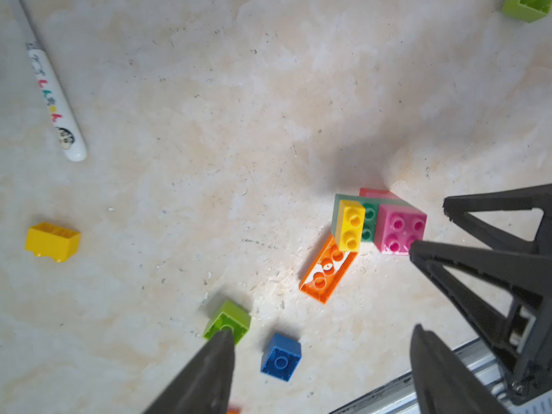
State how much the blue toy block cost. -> The photo doesn't show what the blue toy block cost, so I can't tell.
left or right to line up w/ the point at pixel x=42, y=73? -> Left.
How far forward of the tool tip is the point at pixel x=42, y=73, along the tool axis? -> Roughly 16.5 centimetres.
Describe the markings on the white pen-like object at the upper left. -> Colourful lettering and black markings
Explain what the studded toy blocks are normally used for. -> They are normally snapped together to build toy structures.
